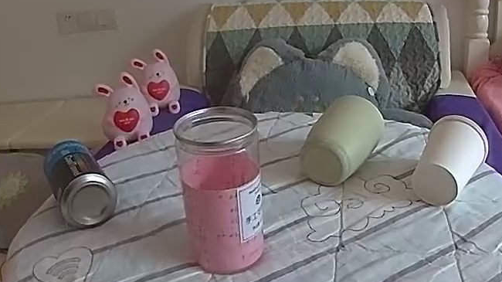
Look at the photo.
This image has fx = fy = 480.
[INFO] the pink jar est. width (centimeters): 6.5
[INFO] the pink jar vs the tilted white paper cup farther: tilted white paper cup
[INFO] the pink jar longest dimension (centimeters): 14.6
